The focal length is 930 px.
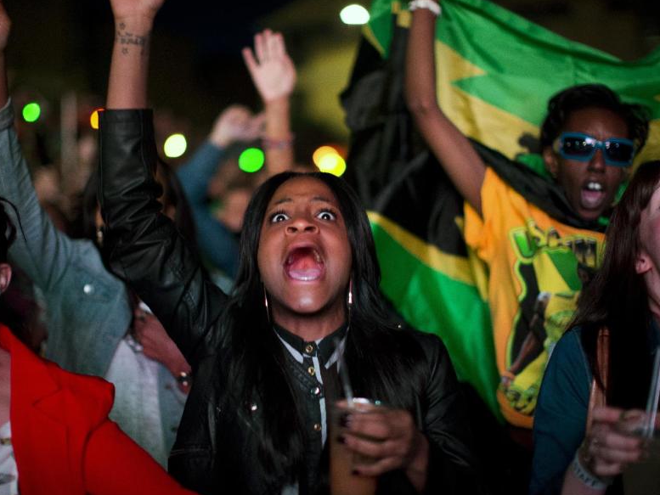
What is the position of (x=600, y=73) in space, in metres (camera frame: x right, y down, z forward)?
(1.09, -0.70, 3.81)

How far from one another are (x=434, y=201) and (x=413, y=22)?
69 centimetres

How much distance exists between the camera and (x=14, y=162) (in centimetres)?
269

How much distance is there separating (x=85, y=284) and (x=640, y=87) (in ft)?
7.54

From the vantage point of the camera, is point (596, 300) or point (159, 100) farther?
point (159, 100)

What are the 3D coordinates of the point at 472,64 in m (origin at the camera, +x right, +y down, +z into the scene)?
(0.58, -0.75, 3.83)

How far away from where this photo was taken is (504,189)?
3281 millimetres

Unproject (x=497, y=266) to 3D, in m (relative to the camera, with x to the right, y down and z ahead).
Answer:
(0.58, 0.06, 3.25)

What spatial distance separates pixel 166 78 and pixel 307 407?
587cm

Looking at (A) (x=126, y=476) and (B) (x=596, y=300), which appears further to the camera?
(B) (x=596, y=300)

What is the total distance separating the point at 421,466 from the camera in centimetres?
193

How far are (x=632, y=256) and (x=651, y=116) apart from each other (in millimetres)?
1609

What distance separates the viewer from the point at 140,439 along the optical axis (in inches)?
111

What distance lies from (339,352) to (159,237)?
65cm

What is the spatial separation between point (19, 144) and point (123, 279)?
22.6 inches

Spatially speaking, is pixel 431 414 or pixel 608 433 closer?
pixel 608 433

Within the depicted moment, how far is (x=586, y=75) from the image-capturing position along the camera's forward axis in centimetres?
380

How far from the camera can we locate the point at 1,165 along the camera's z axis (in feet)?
8.73

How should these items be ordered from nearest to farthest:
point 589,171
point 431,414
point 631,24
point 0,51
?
point 431,414, point 0,51, point 589,171, point 631,24

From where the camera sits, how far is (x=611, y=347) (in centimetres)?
218

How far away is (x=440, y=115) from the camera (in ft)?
11.0

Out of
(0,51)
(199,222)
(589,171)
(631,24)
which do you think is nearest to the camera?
(0,51)

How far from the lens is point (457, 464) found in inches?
82.4
